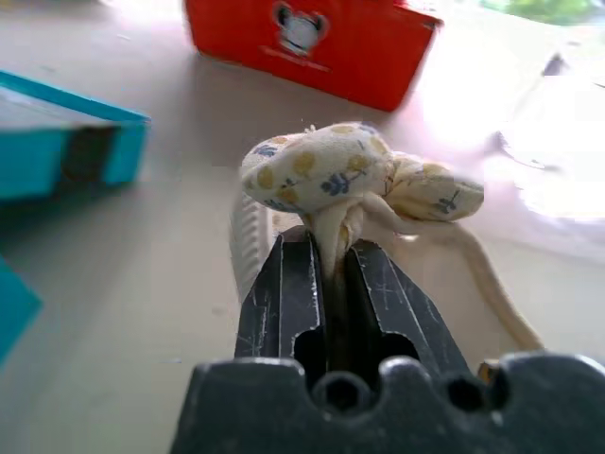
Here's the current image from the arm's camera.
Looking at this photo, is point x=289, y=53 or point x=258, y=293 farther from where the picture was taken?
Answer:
Point x=289, y=53.
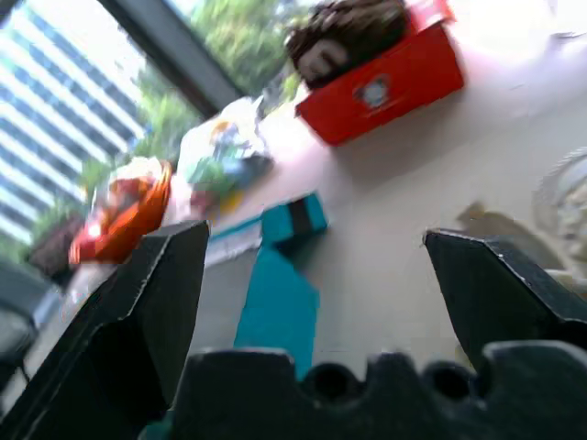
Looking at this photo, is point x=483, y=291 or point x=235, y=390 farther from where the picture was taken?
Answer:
Point x=483, y=291.
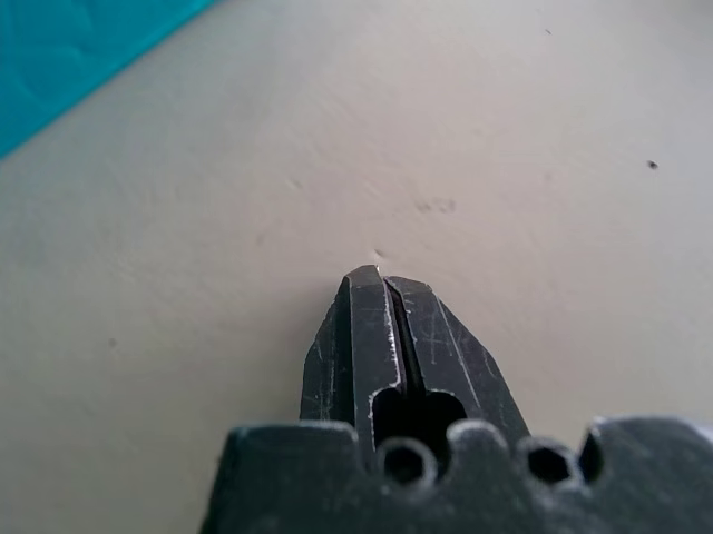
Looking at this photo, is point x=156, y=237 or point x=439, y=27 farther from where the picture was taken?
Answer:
Point x=439, y=27.
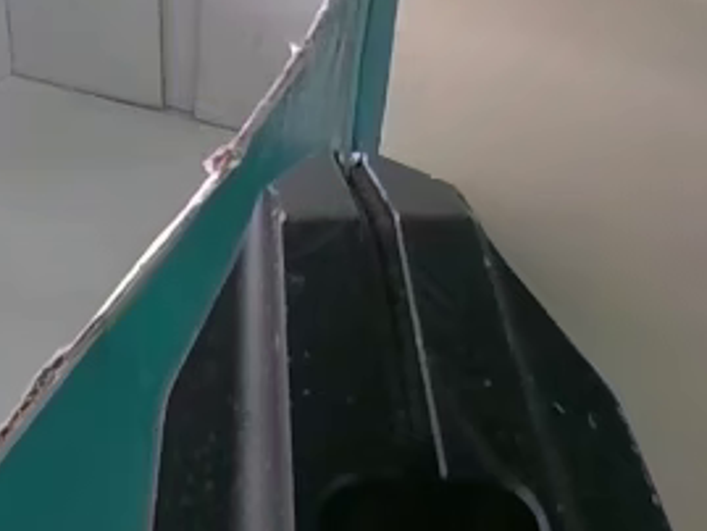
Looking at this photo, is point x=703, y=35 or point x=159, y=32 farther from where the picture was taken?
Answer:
Point x=703, y=35.
